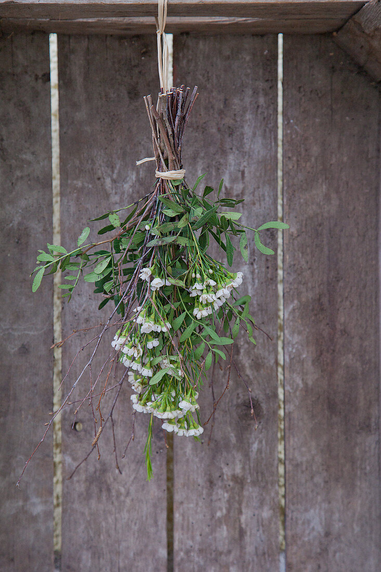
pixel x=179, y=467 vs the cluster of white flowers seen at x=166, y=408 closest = the cluster of white flowers seen at x=166, y=408
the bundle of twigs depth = 0.463 m
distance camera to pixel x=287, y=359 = 0.597 m
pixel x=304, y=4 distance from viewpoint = 0.518 m
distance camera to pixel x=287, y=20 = 0.547 m
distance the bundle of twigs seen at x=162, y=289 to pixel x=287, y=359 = 0.214 m
